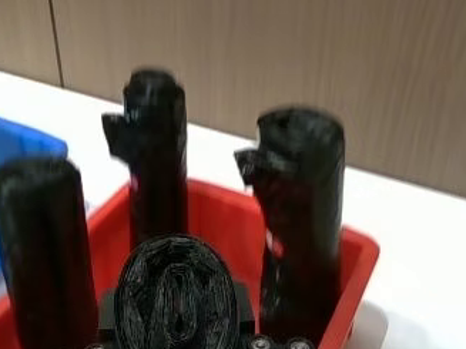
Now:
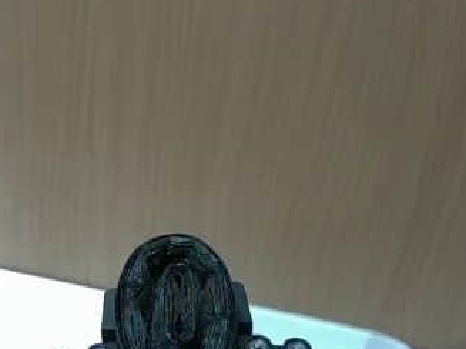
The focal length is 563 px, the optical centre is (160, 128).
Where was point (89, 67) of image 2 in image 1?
out of view
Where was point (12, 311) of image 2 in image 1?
[361, 210]
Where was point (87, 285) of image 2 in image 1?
[436, 195]
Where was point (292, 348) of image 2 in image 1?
on the gripper
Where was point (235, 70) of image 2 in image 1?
out of view
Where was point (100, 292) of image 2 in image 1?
[454, 203]
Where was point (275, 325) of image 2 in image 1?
out of view
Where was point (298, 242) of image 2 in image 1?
out of view
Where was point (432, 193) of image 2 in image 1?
out of view
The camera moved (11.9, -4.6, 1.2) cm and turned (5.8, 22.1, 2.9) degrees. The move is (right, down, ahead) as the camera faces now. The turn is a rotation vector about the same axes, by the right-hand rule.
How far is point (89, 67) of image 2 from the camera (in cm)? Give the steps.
Match in image 1: out of view, so can't triangulate
Depth by eye ≈ 46.3 cm
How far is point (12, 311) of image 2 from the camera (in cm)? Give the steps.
Match in image 1: (361, 210)
Lens distortion: small
Corrected for the turn = (361, 210) rotated by (-5.8, -22.1, -2.9) degrees = (142, 259)
Parallax in x = 142 - 12 = 130 px
Pixels from centre = 142 - 160 = -18 px
Depth = (focal length * move right - pixels from centre * move ahead) / parallax = (563 * 11.9 - (-18) * 1.2) / 130 = (6699.7 - (-21.6)) / 130 = 6721.3 / 130 = 51.7 cm
